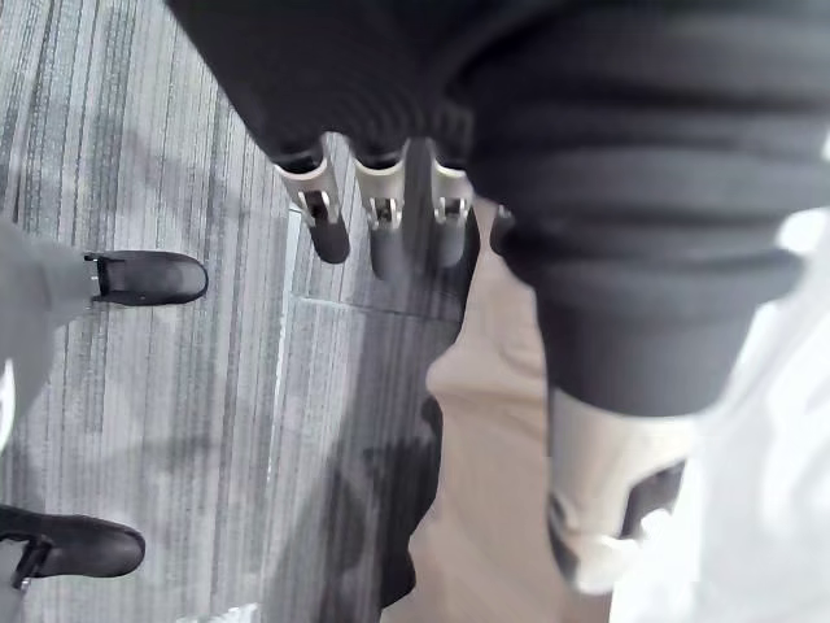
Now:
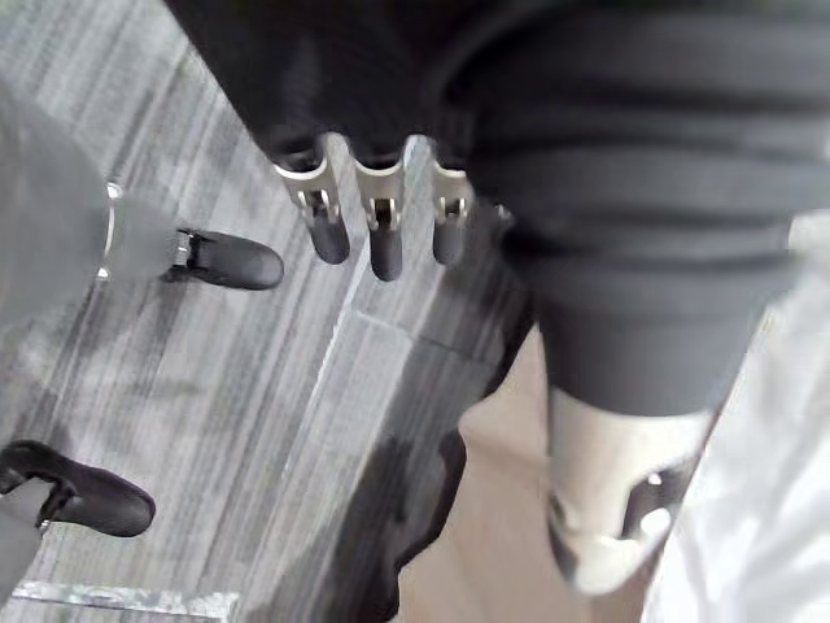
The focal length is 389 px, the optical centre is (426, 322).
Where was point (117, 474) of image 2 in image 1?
[94, 516]
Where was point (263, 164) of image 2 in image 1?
[156, 166]
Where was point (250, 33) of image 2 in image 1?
on the gripper
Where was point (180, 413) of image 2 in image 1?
[141, 441]
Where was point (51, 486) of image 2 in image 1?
[24, 544]
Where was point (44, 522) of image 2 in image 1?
[25, 580]
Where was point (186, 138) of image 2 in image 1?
[65, 157]
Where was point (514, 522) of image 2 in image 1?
[489, 458]
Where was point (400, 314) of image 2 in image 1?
[346, 291]
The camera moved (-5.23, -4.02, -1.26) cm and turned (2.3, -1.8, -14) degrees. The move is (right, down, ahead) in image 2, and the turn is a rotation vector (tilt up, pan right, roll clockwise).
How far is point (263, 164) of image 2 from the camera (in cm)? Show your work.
Match in image 1: (156, 166)
Lens distortion: small
With the camera's turn undone = (156, 166) rotated by (-2.3, 1.8, 14) degrees = (220, 130)
Disparity in x = 220 − 263 = -43 px
Pixels from centre = 220 − 426 = -206 px
Depth = (focal length × move right − pixels from centre × move ahead) / disparity = (389 × (-5.23) − (-206) × (-1.26)) / (-43) = (-2034.47 − 259.56) / (-43) = -2294.03 / (-43) = 53.3 cm
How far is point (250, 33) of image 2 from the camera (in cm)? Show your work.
Match in image 1: it moves with the camera, so can't triangulate
Estimated depth ≈ 6.3 cm
